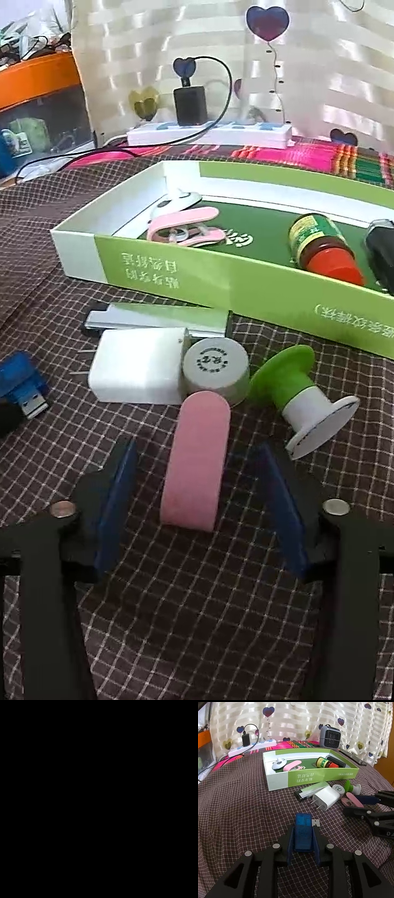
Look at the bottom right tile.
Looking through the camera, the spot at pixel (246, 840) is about 4in away.
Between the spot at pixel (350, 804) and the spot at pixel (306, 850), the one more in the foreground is the spot at pixel (306, 850).
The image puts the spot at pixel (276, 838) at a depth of 4in.
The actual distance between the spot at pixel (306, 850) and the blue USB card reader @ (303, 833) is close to 1in.
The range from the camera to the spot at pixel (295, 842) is 4in.
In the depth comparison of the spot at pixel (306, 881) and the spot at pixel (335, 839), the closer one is the spot at pixel (306, 881).
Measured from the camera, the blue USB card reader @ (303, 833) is 4in away.
